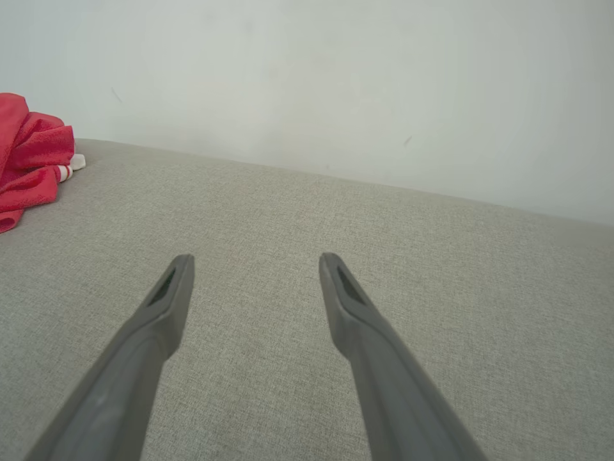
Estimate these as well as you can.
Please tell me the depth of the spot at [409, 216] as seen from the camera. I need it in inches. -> It's roughly 13.2 in from the lens.
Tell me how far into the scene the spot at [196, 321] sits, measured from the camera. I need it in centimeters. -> It's roughly 22.0 cm from the lens.
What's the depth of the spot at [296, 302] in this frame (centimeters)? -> The spot at [296, 302] sits about 23.8 cm away.
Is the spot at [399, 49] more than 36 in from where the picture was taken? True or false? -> False.
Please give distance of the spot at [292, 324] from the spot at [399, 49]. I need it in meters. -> Straight line: 0.383 m.
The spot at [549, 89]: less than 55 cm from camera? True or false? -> True.
